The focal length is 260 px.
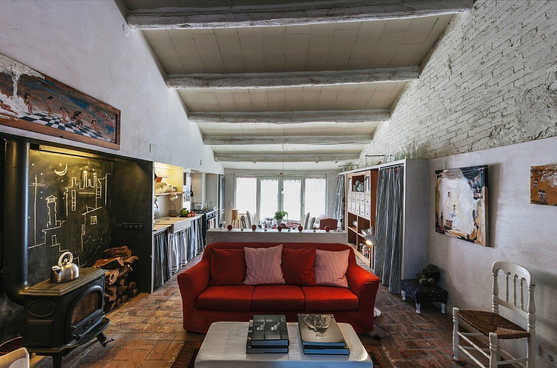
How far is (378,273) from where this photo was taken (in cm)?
454

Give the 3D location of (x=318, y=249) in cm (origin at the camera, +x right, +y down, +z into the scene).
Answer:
(54, 88, 350)

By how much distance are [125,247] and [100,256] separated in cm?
33

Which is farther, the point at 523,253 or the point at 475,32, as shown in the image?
the point at 475,32

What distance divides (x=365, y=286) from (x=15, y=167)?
136 inches

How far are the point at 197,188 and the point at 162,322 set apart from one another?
457 cm

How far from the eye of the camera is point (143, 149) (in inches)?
143

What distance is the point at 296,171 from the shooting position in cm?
951

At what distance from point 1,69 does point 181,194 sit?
419cm

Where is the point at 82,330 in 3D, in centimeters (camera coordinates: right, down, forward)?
(-182, 136, 240)

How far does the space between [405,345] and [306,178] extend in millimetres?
7078

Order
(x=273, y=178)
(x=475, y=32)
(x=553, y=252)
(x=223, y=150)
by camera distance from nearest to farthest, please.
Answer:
(x=553, y=252) → (x=475, y=32) → (x=223, y=150) → (x=273, y=178)

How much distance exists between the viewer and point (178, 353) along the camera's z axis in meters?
2.55

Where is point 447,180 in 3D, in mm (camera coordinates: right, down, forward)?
(2190, -46, 3354)

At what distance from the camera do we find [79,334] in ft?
7.70

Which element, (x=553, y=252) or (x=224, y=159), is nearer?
(x=553, y=252)

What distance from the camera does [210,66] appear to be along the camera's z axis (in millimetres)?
4211

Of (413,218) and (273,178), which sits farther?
(273,178)

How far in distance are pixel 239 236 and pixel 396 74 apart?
11.6ft

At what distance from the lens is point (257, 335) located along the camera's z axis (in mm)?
2092

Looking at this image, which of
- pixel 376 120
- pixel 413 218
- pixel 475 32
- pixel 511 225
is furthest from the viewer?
pixel 376 120

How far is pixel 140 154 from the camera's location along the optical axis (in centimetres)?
357

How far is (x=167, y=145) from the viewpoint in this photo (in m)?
4.47
